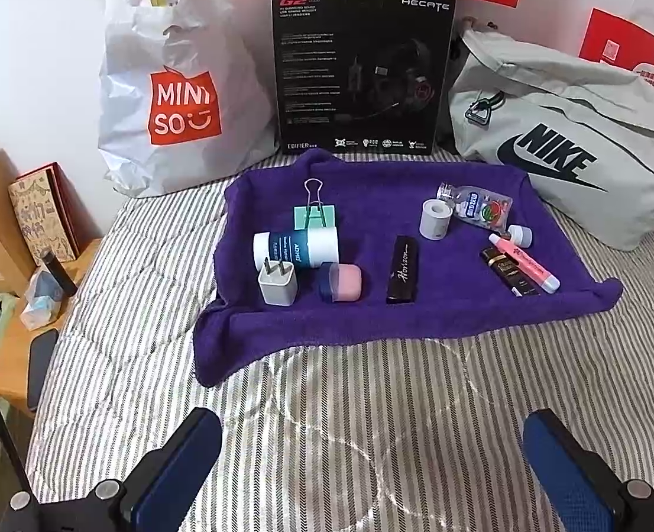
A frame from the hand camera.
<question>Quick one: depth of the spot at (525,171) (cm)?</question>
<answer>38.9 centimeters.</answer>
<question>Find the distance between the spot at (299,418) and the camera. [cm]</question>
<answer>24.5 centimeters.</answer>
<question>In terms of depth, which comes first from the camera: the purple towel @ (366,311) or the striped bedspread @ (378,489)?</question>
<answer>The striped bedspread.</answer>
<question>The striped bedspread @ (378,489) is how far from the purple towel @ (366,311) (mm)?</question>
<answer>127 millimeters.</answer>
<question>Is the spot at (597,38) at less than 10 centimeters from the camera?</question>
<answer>No.</answer>
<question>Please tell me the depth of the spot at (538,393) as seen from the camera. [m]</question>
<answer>0.239 meters.</answer>
